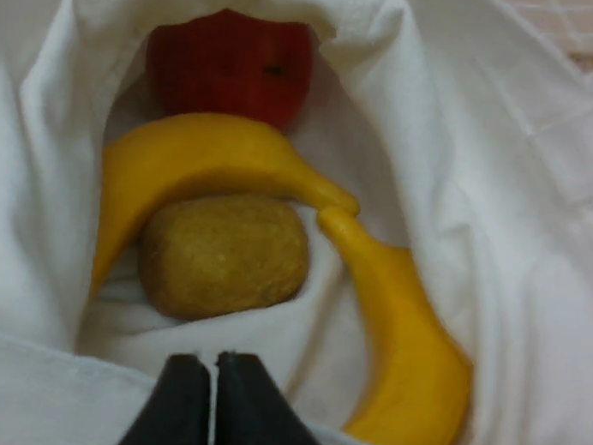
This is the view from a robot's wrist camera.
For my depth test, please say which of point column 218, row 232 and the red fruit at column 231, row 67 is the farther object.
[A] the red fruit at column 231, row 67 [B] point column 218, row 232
[A] the red fruit at column 231, row 67
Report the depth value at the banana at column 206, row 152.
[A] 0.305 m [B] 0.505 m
[A] 0.305 m
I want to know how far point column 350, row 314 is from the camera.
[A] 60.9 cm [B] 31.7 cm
[B] 31.7 cm
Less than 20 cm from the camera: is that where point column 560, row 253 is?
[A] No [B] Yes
[A] No
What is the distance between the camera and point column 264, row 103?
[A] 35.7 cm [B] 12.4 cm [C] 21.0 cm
[A] 35.7 cm
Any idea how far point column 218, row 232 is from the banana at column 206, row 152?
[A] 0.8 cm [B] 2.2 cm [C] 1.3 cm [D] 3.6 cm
[D] 3.6 cm
